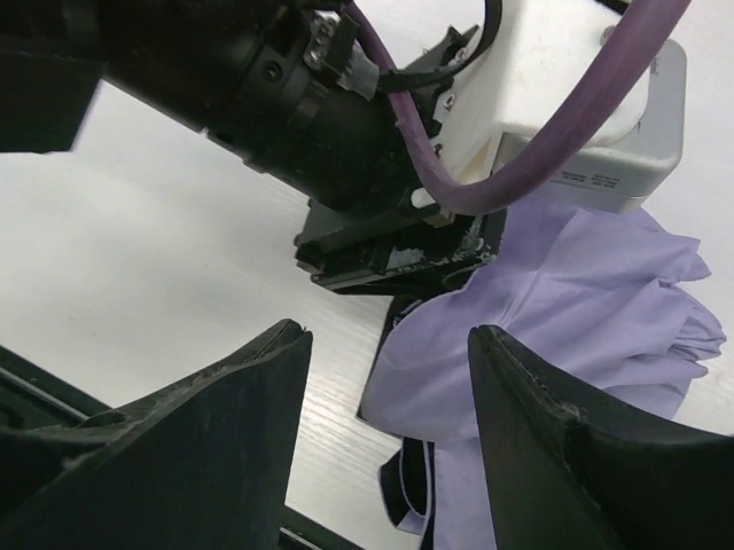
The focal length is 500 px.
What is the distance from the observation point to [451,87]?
6.28 inches

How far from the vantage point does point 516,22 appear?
0.368ft

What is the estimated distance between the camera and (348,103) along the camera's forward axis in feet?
0.52

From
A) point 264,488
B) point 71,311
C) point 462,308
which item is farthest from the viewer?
point 71,311

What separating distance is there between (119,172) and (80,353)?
121mm

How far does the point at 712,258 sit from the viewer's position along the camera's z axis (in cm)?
28.2

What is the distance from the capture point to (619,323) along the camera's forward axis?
181mm

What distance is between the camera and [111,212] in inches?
13.14

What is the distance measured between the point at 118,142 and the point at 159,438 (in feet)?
1.07

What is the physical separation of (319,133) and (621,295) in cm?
12.9

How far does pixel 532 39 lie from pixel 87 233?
31.6 centimetres

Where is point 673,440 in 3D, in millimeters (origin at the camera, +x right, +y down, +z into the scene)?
(39, 21, 60)

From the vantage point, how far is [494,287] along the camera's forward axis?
0.591 feet

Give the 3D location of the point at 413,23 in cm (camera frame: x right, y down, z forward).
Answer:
(3.1, -16.5, 32.1)

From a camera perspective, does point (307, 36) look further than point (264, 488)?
Yes

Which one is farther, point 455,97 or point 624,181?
point 455,97

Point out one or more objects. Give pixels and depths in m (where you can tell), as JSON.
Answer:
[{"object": "umbrella", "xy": [577, 298], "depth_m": 0.185}, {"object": "purple cable", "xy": [509, 172]}, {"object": "white housing", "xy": [546, 71], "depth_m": 0.110}]

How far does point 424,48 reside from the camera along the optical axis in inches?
12.52
